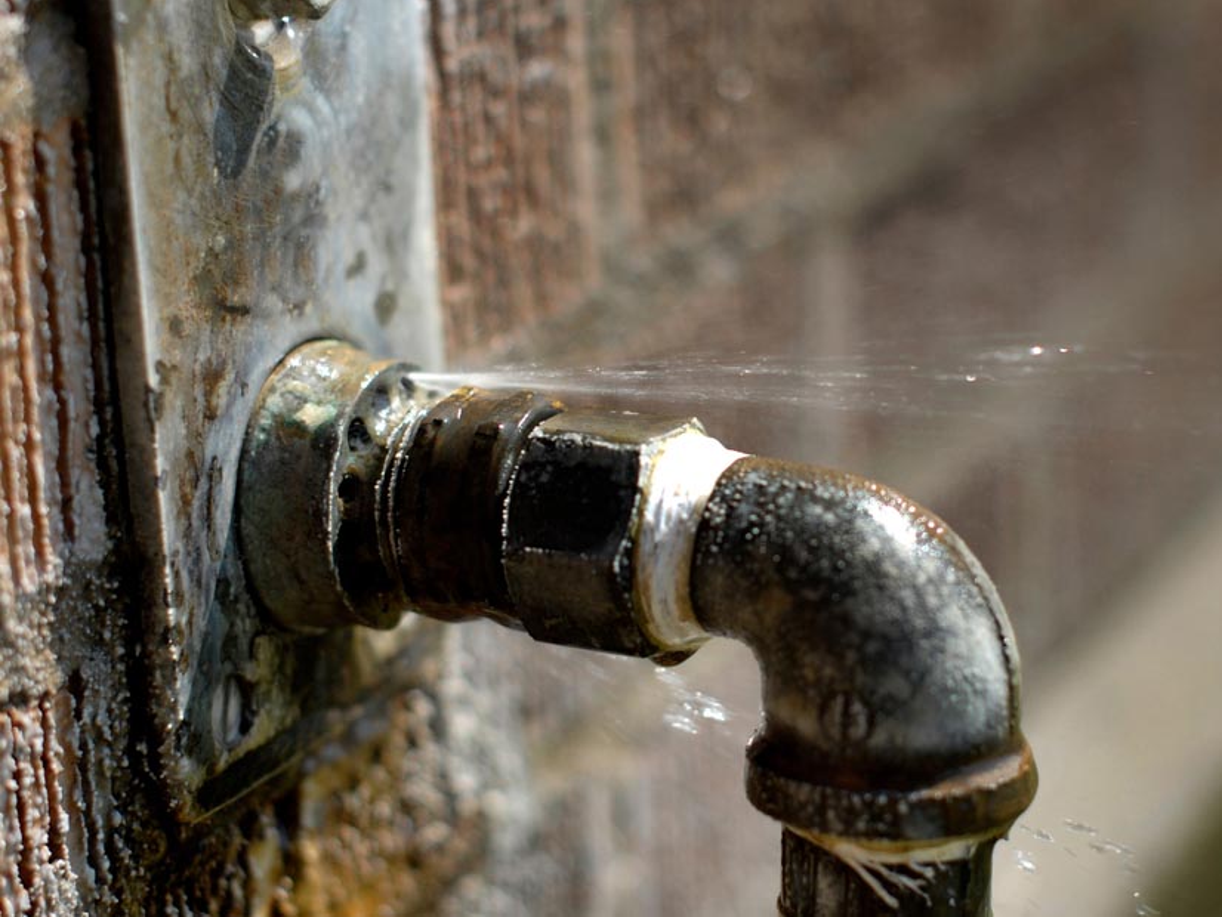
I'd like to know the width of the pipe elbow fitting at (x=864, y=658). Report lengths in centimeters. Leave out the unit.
3.1

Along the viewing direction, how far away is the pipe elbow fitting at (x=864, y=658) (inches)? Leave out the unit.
9.3

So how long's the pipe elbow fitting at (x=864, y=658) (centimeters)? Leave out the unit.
4.8

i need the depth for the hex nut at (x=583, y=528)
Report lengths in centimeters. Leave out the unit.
24.9

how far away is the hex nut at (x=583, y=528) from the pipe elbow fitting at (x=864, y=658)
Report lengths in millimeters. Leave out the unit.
37

